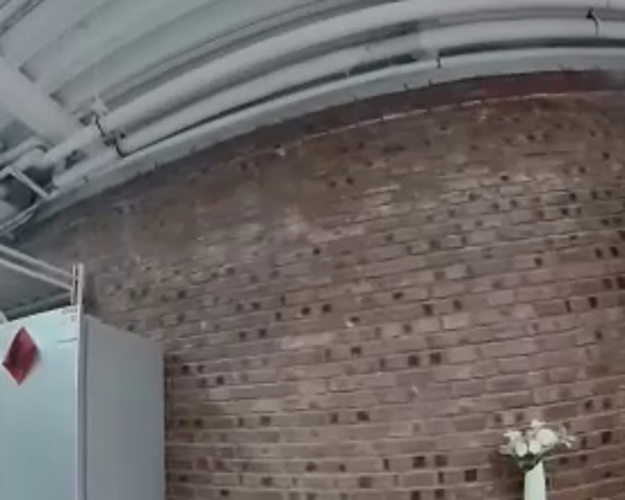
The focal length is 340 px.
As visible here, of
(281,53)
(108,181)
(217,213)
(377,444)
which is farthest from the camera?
(108,181)

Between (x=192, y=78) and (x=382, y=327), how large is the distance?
1.23 metres

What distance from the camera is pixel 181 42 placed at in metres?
1.61

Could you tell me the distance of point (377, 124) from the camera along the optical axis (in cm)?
166.8

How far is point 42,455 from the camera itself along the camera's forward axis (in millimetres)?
654

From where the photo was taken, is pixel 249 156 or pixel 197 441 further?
pixel 249 156

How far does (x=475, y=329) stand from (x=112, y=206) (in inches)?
72.48

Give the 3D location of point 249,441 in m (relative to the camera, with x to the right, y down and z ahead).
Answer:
(-0.203, 0.718, 1.165)

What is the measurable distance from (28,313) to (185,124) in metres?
1.37

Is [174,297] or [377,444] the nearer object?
[377,444]

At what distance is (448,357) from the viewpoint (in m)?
1.22

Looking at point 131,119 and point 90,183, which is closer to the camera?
point 131,119

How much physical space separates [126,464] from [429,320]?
118.6 cm

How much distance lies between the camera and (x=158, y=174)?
178.6 cm

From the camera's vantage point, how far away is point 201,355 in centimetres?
133.6

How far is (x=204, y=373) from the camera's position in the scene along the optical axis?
4.264 feet

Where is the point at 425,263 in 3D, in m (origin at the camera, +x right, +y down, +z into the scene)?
(0.423, 0.041, 1.371)

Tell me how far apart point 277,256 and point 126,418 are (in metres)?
0.88

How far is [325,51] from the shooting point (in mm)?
1566

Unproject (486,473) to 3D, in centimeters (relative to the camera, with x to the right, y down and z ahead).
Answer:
(64.8, 69.2, 104.0)

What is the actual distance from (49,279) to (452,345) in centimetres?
180.6

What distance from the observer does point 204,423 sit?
1210 mm

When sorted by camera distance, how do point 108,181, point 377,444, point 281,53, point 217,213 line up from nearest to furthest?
point 377,444
point 281,53
point 217,213
point 108,181
